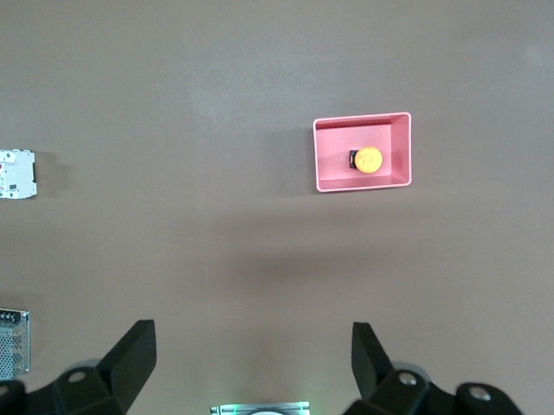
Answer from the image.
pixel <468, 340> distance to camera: 62.6 centimetres.
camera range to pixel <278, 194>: 58.3 centimetres.
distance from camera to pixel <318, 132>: 56.2 centimetres.
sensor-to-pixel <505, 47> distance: 53.4 centimetres.
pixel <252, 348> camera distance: 63.5 centimetres.
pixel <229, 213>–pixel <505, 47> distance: 52.7 centimetres.
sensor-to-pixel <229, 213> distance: 59.0 centimetres.
